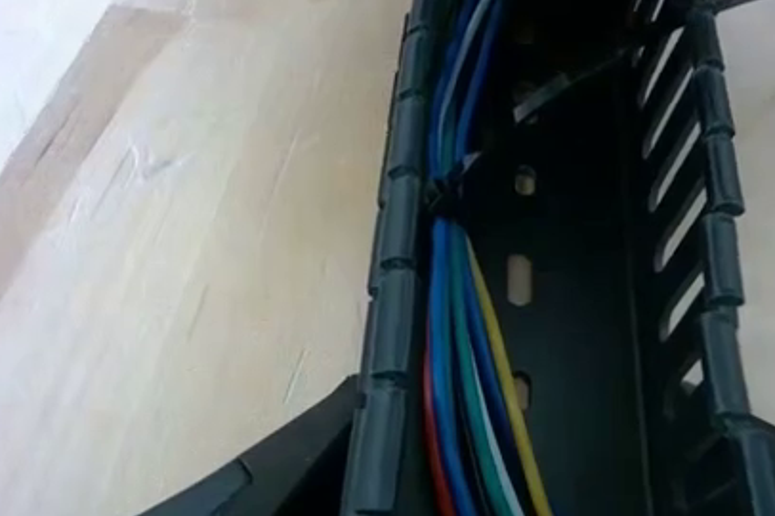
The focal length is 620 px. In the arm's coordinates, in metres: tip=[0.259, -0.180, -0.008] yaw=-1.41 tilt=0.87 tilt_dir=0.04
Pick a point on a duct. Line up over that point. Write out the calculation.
Duct: at (714, 333)
Going straight down, the gripper lands at: (518, 408)
Offset right in the image ≈ 0.019 m
Offset up in the image ≈ 0.000 m
Image right, in the arm's axes = (cos(yaw), sin(yaw)) = (cos(-1.41), sin(-1.41)) = (0.160, -0.987)
Image up, in the arm's axes = (-sin(yaw), cos(yaw)) = (0.987, 0.160)
Move = offset right · image right + offset up · image up = 0.019 · (0.160, -0.987) + 0.000 · (0.987, 0.160) = (0.003, -0.019) m
Target = tip + move = (0.259, -0.180) + (0.003, -0.019) = (0.262, -0.199) m
Distance to move = √(0.003² + (-0.019)²) = 0.019 m
Lined up already (within 0.02 m)? 0.019 < 0.02, so yes
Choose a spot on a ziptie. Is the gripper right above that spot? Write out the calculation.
Ziptie: at (441, 199)
Going straight down, the gripper lands at: (518, 408)
Offset right in the image ≈ -0.016 m
Offset up in the image ≈ 0.032 m
Image right, in the arm's axes = (cos(yaw), sin(yaw)) = (cos(-1.41), sin(-1.41)) = (0.160, -0.987)
Image up, in the arm's axes = (-sin(yaw), cos(yaw)) = (0.987, 0.160)
Move = offset right · image right + offset up · image up = -0.016 · (0.160, -0.987) + 0.032 · (0.987, 0.160) = (0.029, 0.021) m
Target = tip + move = (0.259, -0.180) + (0.029, 0.021) = (0.288, -0.159) m
Distance to move = √(0.029² + 0.021²) = 0.036 m
Lined up (within 0.02 m)? 0.036 ≥ 0.02, so no
